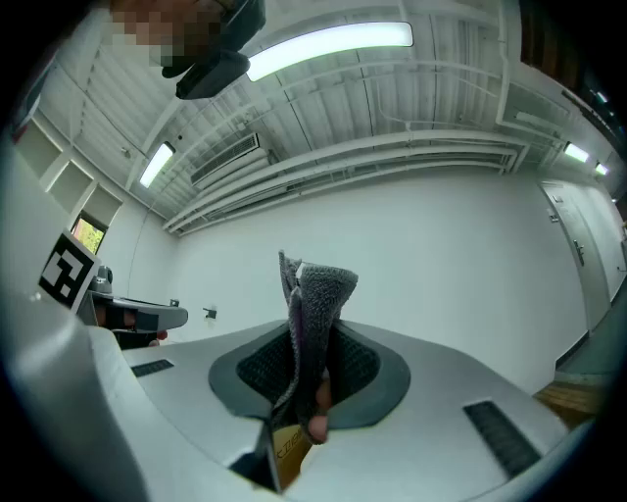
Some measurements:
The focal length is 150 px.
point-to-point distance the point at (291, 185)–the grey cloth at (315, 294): 2.0 metres
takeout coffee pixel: no takeout coffee visible
